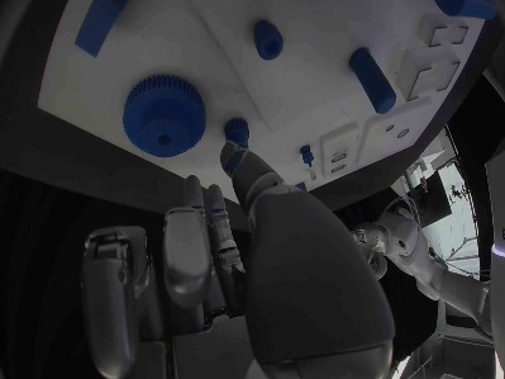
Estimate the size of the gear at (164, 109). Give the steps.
True size ≈ 5.1 cm
Endpoints: (164, 75), (164, 157)
Size in the image = 157 − 75 = 82 px
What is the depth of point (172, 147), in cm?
11.5
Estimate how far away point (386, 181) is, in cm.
51.7
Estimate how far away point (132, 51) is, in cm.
6.4
